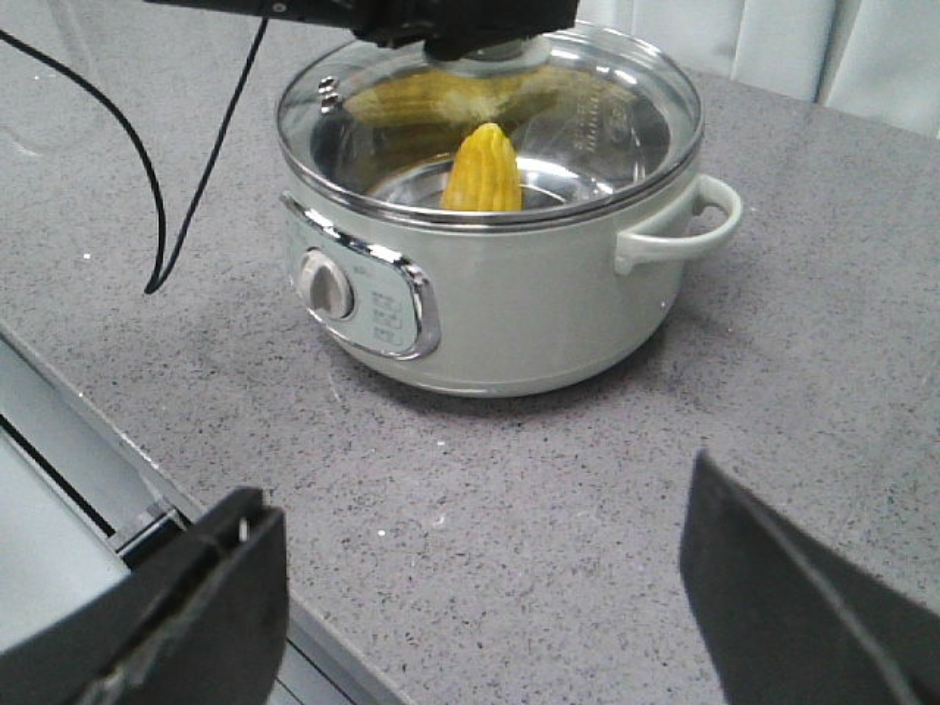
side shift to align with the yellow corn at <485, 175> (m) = 0.006 to the right
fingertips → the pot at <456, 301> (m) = 0.242
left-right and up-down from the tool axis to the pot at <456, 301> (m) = 0.009 to the left; 0.038 down
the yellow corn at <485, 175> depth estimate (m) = 0.436
